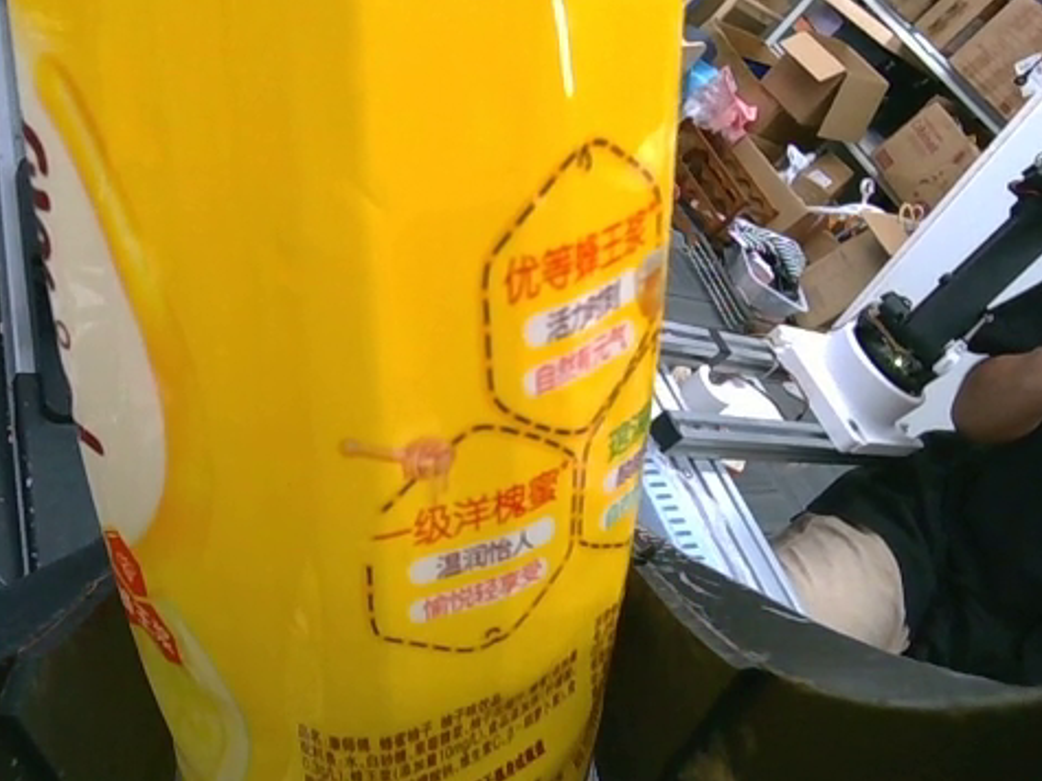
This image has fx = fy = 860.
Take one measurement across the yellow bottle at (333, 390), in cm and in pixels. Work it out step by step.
Physical size ≈ 5.2 cm
Opposite edges: (75, 390), (650, 390)
Size in pixels = 650 - 75 = 575 px
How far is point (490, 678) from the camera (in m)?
0.083
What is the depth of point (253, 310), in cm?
6.4
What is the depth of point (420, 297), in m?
0.063
